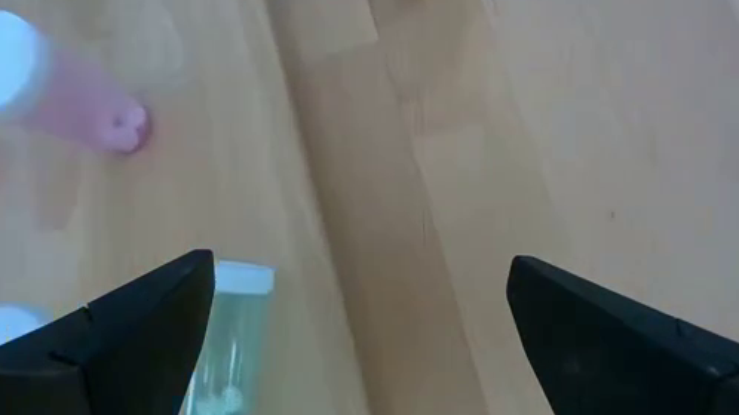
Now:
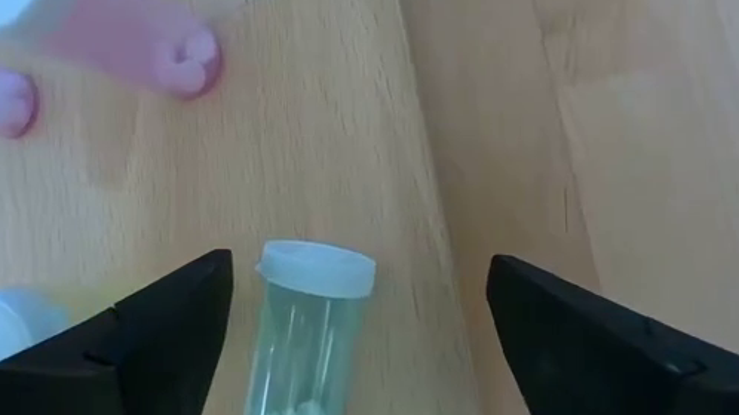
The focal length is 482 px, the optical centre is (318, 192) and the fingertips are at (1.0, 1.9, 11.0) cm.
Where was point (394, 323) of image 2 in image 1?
[290, 315]
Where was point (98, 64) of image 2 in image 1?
[56, 131]
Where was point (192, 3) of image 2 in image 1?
[125, 82]
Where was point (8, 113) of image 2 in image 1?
out of view
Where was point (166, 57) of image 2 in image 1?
[108, 123]
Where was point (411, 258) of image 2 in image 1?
[302, 268]
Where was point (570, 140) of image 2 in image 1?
[423, 177]
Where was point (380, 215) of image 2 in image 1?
[277, 237]
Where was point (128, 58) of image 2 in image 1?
[79, 126]
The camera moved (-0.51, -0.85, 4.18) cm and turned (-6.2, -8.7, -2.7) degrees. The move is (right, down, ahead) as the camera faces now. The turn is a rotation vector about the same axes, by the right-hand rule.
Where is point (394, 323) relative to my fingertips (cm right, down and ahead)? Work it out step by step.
In image 1: (290, 315)
Lens distortion: small
Without the rotation = (290, 315) rotated by (6.2, 8.7, 2.7) degrees = (359, 261)
Parallax in y = 261 - 323 = -62 px
Pixels from centre = 261 - 192 = 69 px
Depth = (focal length × move down - pixels from centre × move ahead) / parallax = (482 × (-0.85) - 69 × 4.18) / (-62) = (-409.7 - 288.42) / (-62) = -698.12 / (-62) = 11.3 cm
Right of the camera = (x - centre x) × depth / focal length = (394 - 318) × 11.3 / 482 = 1.8 cm
Down from the camera = (y - centre y) × depth / focal length = (323 - 192) × 11.3 / 482 = 3.1 cm
From the fingertips = (right, down, depth) - fingertips = (1.8, 3.1, 11.3) - (1.0, 1.9, 11.0) = (0.8, 1.2, 0.3) cm
Would the fingertips close on that exact spot? maybe
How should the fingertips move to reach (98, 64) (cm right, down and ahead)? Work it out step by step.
In image 1: (56, 131)
Lens distortion: small
Without the rotation = (56, 131) rotated by (6.2, 8.7, 2.7) degrees = (144, 73)
Parallax in x = 144 - 98 = 46 px
Pixels from centre = 144 - 318 = -174 px
Depth = (focal length × move right - pixels from centre × move ahead) / parallax = (482 × (-0.51) - (-174) × 4.18) / 46 = (-245.82 - (-727.32)) / 46 = 481.5 / 46 = 10.5 cm
Right of the camera = (x - centre x) × depth / focal length = (98 - 318) × 10.5 / 482 = -4.8 cm
Down from the camera = (y - centre y) × depth / focal length = (64 - 192) × 10.5 / 482 = -2.8 cm
From the fingertips = (right, down, depth) - fingertips = (-4.8, -2.8, 10.5) - (1.0, 1.9, 11.0) = (-5.8, -4.7, -0.5) cm
Would the fingertips close on that exact spot? no
